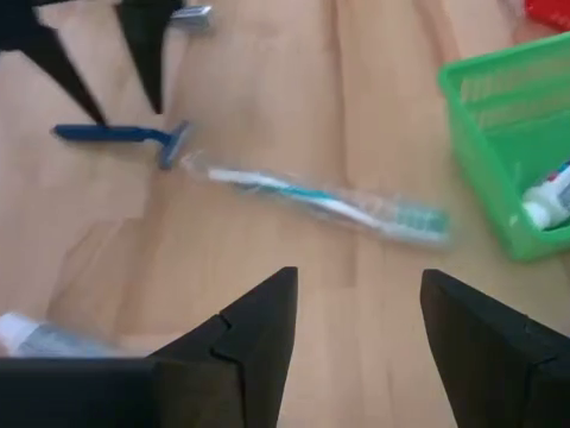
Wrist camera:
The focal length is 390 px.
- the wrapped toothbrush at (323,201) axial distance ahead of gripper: 0.12 m
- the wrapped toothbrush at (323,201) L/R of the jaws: left
